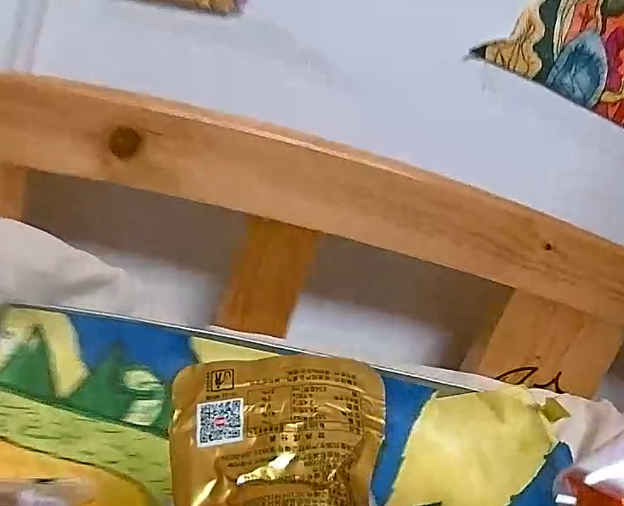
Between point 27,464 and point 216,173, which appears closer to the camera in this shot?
point 27,464

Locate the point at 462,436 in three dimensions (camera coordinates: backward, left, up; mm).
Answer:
(-383, -98, -115)

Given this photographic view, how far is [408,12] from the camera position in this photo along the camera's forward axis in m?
0.424

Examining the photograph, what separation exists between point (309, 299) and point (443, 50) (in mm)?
206

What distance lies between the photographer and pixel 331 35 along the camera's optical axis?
1.391ft

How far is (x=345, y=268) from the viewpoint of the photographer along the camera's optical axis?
1.407ft

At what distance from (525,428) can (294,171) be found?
0.218m

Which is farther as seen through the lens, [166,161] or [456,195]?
[456,195]

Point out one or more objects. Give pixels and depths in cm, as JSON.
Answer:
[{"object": "colourful painted board", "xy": [51, 432], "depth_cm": 31.6}, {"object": "gold foil snack pouch", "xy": [276, 467], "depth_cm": 14.9}]

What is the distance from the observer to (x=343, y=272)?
1.413 ft

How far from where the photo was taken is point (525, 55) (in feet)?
1.453

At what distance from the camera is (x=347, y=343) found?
454 mm

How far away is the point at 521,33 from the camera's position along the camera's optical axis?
0.437 m

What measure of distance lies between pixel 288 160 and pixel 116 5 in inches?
6.53

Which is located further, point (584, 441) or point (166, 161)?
point (584, 441)

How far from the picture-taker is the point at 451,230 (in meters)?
0.409

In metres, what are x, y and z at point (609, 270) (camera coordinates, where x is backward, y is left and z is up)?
(-0.434, -0.221, -0.005)

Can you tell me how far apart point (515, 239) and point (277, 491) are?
31.7cm
